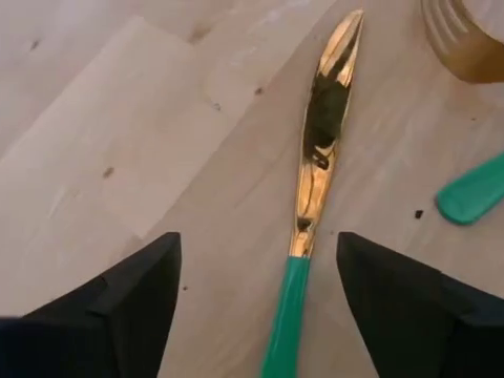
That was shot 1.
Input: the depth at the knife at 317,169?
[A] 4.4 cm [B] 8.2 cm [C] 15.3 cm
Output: [C] 15.3 cm
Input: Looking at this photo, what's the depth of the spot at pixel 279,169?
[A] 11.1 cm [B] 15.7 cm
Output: [B] 15.7 cm
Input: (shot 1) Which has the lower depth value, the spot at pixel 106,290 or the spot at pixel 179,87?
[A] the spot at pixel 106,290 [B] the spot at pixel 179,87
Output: [A] the spot at pixel 106,290
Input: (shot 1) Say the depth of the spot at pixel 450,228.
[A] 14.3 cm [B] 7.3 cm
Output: [A] 14.3 cm
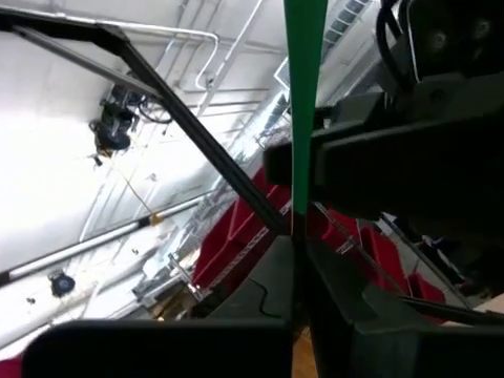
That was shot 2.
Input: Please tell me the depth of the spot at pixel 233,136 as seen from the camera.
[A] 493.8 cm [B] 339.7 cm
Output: [A] 493.8 cm
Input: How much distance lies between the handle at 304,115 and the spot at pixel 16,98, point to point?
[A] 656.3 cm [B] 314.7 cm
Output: [B] 314.7 cm
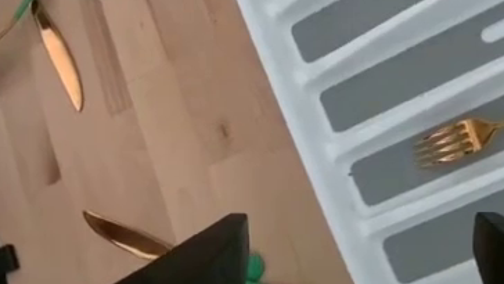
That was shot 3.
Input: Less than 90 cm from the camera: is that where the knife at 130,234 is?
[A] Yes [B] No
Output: [A] Yes
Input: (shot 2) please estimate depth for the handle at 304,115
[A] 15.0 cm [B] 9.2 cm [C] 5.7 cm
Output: [B] 9.2 cm
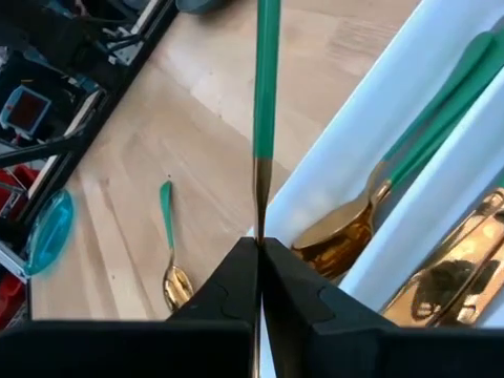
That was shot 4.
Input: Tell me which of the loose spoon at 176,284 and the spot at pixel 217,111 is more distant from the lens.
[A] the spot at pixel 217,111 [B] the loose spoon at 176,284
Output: [A] the spot at pixel 217,111
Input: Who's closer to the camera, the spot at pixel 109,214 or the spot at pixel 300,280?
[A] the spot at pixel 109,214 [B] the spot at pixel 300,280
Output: [B] the spot at pixel 300,280
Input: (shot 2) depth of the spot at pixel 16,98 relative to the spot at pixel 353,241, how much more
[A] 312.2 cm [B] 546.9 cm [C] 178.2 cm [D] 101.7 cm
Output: [D] 101.7 cm
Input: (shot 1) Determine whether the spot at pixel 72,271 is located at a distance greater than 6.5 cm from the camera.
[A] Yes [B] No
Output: [A] Yes
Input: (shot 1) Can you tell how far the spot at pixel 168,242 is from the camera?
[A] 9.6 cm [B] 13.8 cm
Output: [A] 9.6 cm
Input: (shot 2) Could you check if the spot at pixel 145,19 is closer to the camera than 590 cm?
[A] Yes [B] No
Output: [A] Yes
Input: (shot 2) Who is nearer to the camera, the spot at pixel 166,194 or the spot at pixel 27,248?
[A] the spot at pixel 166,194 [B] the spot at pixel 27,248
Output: [B] the spot at pixel 27,248
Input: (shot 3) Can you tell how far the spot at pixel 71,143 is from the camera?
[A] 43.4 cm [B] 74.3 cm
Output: [A] 43.4 cm
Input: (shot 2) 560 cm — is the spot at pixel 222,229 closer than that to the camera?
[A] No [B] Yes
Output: [B] Yes
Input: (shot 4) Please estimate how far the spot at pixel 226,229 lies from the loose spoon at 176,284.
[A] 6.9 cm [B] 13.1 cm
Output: [A] 6.9 cm
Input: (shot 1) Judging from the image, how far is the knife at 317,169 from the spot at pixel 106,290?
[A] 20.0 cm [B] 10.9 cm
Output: [B] 10.9 cm
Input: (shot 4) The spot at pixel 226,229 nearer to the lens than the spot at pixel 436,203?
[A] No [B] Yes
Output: [A] No
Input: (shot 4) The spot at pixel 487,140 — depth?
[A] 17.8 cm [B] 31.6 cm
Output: [A] 17.8 cm
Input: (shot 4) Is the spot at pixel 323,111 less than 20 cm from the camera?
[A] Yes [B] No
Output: [B] No
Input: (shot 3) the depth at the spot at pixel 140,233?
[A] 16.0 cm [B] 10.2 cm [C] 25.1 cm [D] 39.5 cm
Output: [D] 39.5 cm
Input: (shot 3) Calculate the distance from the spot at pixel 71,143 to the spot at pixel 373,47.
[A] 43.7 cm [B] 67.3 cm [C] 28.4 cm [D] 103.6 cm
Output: [C] 28.4 cm
